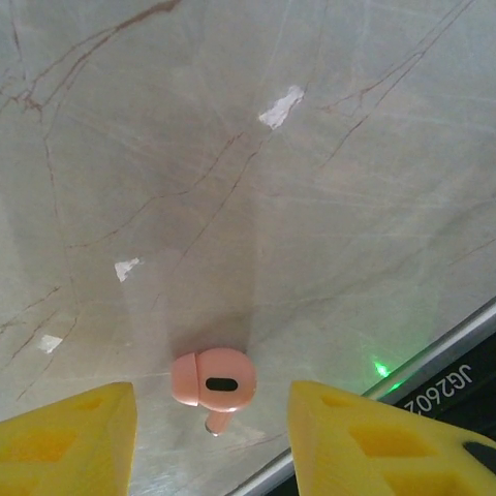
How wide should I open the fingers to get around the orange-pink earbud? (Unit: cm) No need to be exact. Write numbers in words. two centimetres
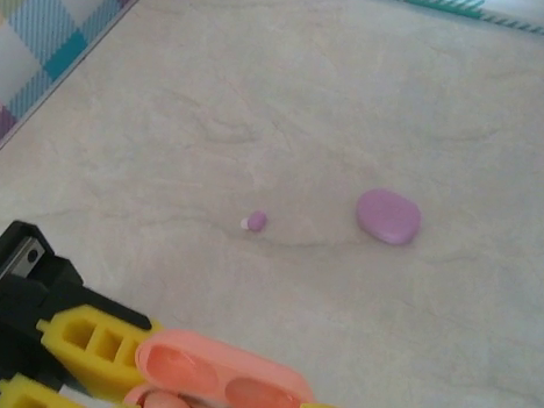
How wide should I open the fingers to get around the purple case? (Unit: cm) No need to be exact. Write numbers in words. six centimetres
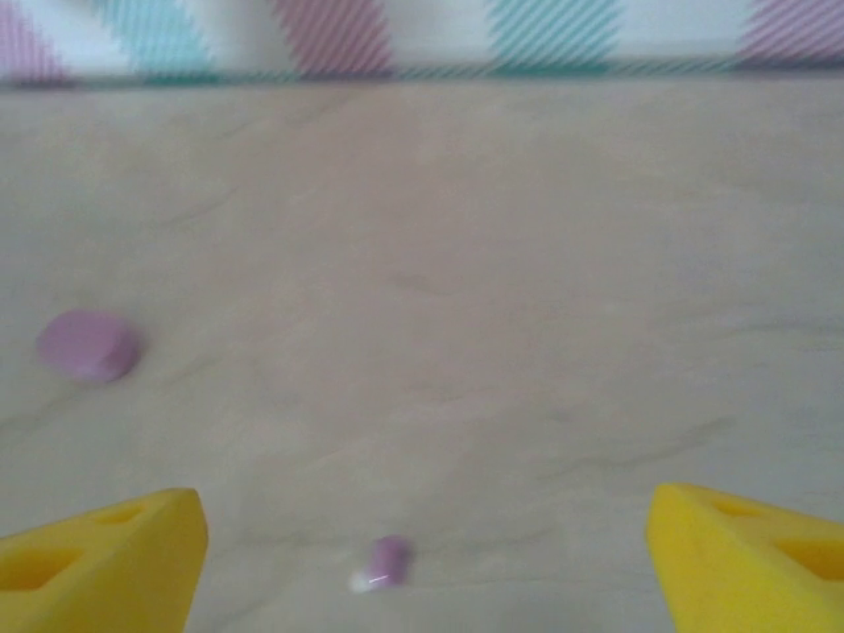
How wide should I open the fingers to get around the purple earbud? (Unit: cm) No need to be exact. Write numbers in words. three centimetres
